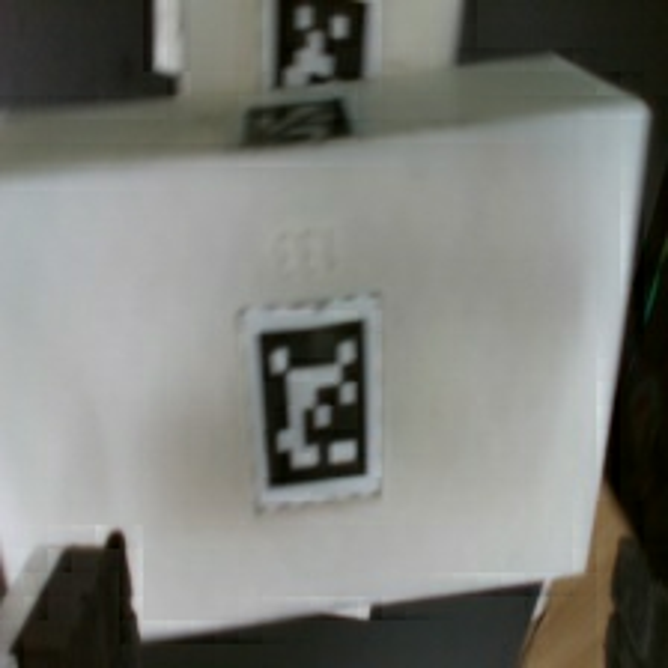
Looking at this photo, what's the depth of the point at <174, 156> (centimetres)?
7.5 centimetres
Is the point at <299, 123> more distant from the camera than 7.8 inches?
no
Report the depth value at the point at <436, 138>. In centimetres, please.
7.9 centimetres
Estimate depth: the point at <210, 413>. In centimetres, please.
8.5 centimetres
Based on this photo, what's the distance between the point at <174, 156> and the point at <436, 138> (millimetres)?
43 millimetres
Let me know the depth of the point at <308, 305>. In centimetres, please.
8.3 centimetres
